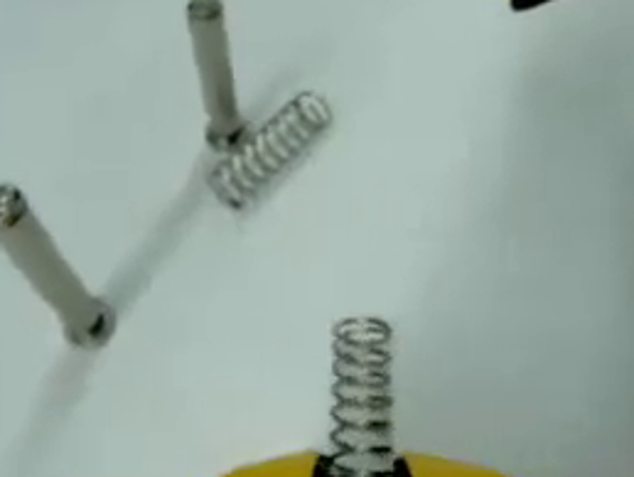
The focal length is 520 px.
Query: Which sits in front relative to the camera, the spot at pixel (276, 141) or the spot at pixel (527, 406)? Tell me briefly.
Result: That would be the spot at pixel (527, 406).
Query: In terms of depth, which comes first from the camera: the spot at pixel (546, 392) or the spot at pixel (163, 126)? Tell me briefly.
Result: Looks like the spot at pixel (546, 392).
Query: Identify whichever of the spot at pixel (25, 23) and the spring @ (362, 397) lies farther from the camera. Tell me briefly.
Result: The more distant is the spot at pixel (25, 23).
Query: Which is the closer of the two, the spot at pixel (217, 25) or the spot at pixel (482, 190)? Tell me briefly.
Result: the spot at pixel (217, 25)
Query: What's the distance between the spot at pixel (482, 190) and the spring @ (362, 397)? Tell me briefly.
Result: The distance is about 3.4 inches.
